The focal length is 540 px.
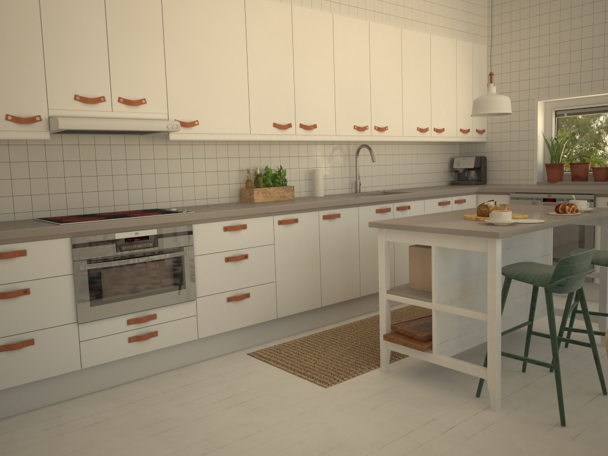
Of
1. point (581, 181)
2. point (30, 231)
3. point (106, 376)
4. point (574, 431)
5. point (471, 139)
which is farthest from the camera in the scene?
point (471, 139)

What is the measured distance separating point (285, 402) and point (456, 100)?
357 centimetres

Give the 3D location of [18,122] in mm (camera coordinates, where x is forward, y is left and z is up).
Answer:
(2762, 1452, 535)

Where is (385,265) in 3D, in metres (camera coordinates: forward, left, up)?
(3.02, -0.45, -0.21)

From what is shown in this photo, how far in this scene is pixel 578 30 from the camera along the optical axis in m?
4.80

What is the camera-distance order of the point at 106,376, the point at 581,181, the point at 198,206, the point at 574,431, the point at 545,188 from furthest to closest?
the point at 581,181 > the point at 545,188 > the point at 198,206 > the point at 106,376 > the point at 574,431

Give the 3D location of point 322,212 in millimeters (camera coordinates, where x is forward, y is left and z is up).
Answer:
(3869, -133, 107)

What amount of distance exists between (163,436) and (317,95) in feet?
8.56

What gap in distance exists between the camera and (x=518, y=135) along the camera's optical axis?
533 centimetres

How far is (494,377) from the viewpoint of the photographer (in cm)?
256

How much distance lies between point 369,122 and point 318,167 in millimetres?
564

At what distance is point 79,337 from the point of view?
2829 millimetres

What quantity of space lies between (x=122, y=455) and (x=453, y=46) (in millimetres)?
4438

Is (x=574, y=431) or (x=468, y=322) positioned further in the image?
(x=468, y=322)

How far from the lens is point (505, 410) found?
8.51ft

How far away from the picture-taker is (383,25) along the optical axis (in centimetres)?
447

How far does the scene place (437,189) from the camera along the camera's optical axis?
4.89 m

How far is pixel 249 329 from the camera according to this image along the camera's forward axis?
359 centimetres

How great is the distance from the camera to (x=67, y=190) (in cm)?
327

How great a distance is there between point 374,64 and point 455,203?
4.74 feet

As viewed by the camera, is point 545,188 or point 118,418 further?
point 545,188

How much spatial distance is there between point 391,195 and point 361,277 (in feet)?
2.27

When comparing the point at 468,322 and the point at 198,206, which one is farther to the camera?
the point at 198,206
